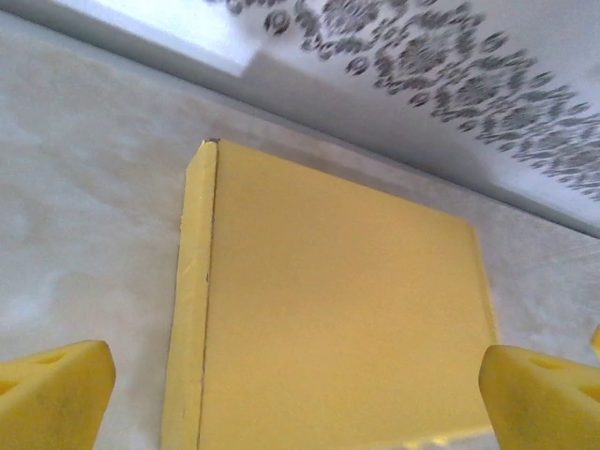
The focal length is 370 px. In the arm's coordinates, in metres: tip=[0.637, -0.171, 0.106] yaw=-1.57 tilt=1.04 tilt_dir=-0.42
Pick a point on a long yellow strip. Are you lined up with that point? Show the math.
Long yellow strip: at (188, 333)
Spot straight below the gripper: (212, 375)
Offset right in the image ≈ -0.009 m
Offset up in the image ≈ 0.014 m
Image right, in the arm's axes = (cos(yaw), sin(yaw)) = (cos(-1.57), sin(-1.57)) = (0.001, -1.000)
Image up, in the arm's axes = (-sin(yaw), cos(yaw)) = (1.000, 0.001)
Move = offset right * image right + offset up * image up = -0.009 * (0.001, -1.000) + 0.014 * (1.000, 0.001) = (0.014, 0.009) m
Target = tip + move = (0.637, -0.171) + (0.014, 0.009) = (0.651, -0.162) m
Length of the move = sqrt(0.014^2 + 0.009^2) = 0.017 m
Lined up (within 0.02 m)? 0.017 < 0.02, so yes
